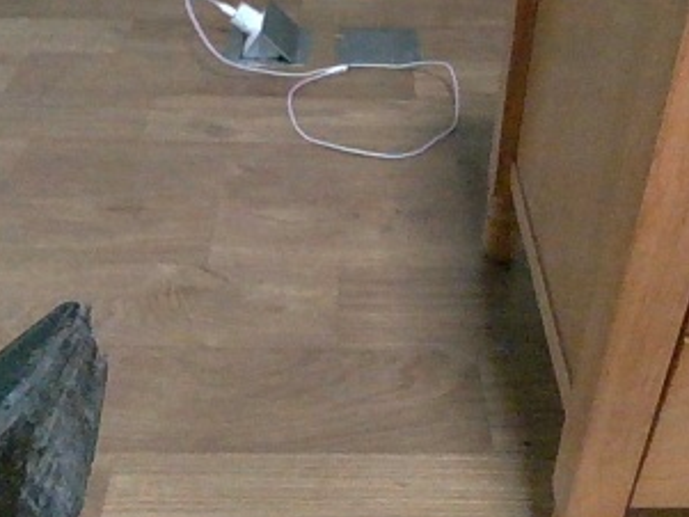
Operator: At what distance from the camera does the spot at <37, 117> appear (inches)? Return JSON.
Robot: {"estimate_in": 46.3}
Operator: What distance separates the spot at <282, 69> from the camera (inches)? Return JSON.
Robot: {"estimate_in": 51.0}
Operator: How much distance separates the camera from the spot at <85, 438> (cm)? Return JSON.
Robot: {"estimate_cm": 10.3}
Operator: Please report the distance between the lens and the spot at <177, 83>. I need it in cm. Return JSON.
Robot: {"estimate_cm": 125.7}
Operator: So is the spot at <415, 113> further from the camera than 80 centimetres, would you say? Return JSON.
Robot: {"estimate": true}
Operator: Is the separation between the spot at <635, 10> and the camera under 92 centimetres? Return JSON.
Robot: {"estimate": true}
